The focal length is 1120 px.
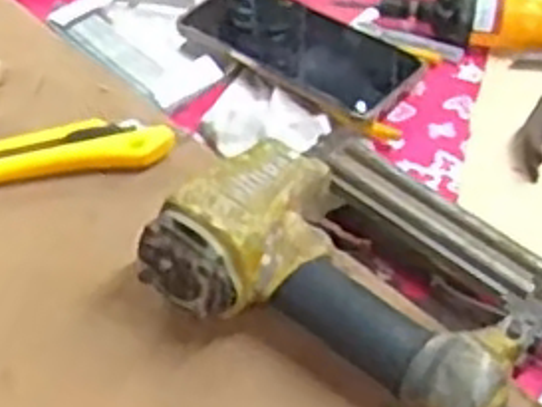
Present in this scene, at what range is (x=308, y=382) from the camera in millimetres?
590

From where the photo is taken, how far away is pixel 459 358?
1.778 ft

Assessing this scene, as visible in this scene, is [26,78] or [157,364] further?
[26,78]

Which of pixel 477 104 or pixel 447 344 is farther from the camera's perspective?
pixel 477 104

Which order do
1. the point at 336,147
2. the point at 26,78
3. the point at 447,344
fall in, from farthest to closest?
the point at 26,78 → the point at 336,147 → the point at 447,344

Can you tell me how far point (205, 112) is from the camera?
2.365 ft

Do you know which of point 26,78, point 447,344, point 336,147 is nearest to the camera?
point 447,344

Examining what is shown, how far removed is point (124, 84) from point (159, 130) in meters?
0.071

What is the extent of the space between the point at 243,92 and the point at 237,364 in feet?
0.679

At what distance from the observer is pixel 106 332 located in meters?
0.602

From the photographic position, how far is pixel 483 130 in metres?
0.712

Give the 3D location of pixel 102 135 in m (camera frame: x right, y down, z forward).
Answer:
(-0.101, -0.041, 0.667)

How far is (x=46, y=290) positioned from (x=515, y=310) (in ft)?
0.830

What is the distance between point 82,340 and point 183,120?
0.180m

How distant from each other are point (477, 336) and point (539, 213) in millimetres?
137

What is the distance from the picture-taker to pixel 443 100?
729 mm

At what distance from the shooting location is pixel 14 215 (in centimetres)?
65.0

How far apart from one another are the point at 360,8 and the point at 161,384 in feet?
1.052

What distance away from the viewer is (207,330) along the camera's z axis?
0.604 metres

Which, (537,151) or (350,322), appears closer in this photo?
(350,322)

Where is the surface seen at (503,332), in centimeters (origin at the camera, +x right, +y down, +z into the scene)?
(11.8, 6.5, 57.6)

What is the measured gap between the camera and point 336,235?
611mm

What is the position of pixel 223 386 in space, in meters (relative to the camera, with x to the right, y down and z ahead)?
(-0.025, 0.095, 0.584)
